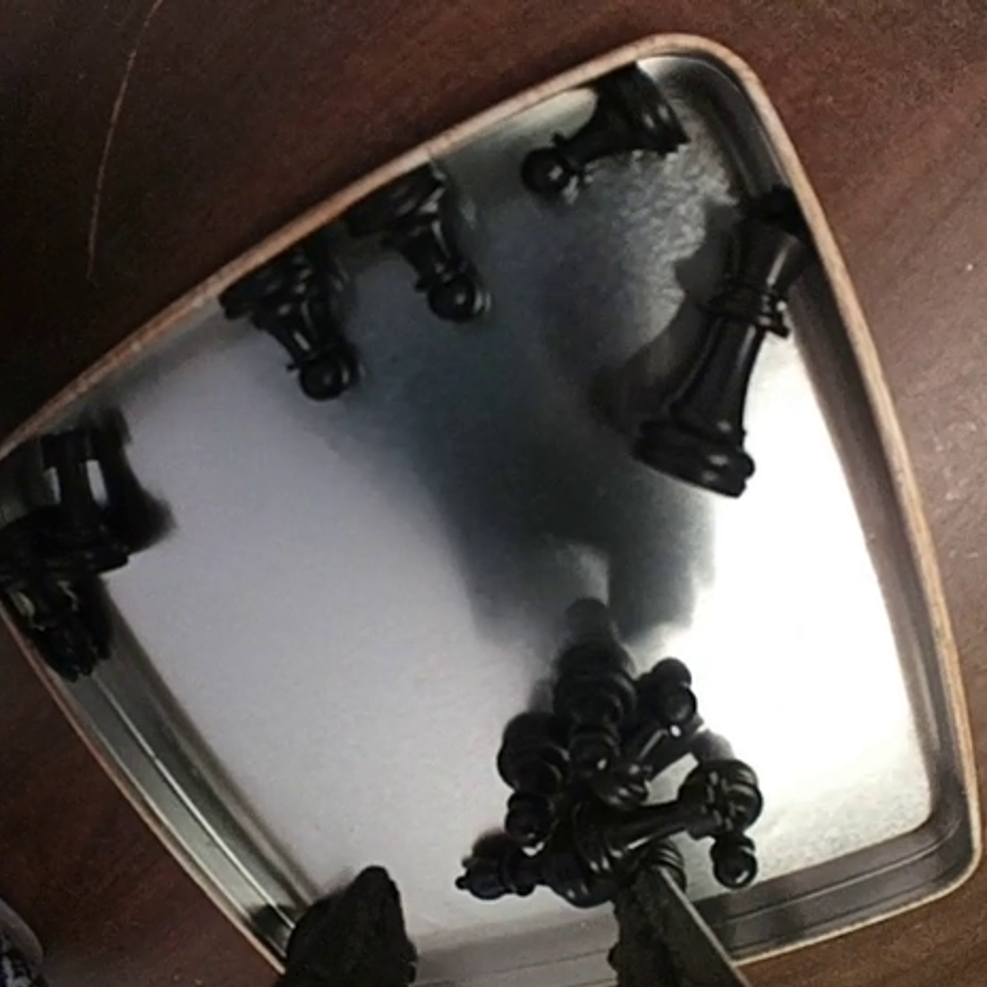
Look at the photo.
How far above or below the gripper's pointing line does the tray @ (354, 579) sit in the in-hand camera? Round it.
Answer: 1 in up
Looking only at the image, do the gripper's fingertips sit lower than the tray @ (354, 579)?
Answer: yes
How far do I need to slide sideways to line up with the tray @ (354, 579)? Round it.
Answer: 1 in to the left
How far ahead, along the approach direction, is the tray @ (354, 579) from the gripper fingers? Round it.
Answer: roughly 2 in
